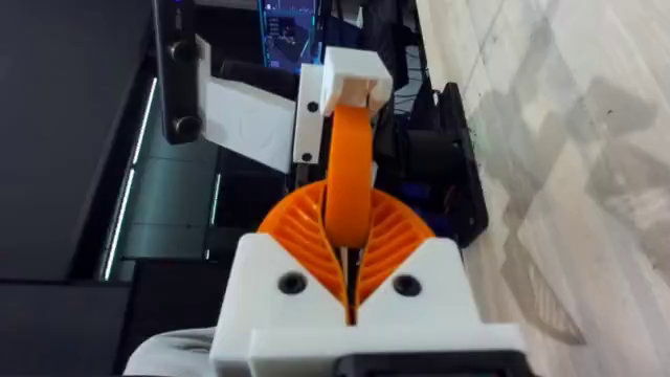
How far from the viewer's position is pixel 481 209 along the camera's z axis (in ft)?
1.245

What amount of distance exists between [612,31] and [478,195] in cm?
18.7

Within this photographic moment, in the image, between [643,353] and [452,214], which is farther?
[452,214]

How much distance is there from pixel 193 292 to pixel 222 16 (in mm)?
2633

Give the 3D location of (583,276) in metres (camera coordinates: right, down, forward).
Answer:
(0.159, 0.061, 0.249)

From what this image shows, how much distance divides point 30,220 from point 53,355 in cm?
85.9

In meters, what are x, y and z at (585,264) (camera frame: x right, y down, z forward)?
(0.159, 0.053, 0.247)

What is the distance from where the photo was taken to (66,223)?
238.6 centimetres

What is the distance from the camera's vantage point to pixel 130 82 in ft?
9.177

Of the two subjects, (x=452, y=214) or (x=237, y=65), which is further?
(x=452, y=214)

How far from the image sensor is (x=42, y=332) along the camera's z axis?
2.031 m

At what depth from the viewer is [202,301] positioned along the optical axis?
1.824 meters

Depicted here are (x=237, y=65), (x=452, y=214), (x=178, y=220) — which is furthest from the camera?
(x=178, y=220)

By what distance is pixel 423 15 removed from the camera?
2.082ft

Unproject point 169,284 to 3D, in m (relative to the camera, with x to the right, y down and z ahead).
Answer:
(-0.823, 0.490, 1.848)

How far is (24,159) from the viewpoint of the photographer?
97.18 inches

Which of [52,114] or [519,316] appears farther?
[52,114]

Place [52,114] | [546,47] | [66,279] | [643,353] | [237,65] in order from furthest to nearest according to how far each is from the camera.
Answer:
1. [52,114]
2. [66,279]
3. [237,65]
4. [546,47]
5. [643,353]

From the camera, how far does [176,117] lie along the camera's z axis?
13.60 inches

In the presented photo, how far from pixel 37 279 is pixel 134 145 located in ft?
3.796

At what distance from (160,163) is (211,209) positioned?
2.197 feet

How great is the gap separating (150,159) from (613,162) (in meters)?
4.053

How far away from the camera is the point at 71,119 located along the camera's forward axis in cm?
262.0
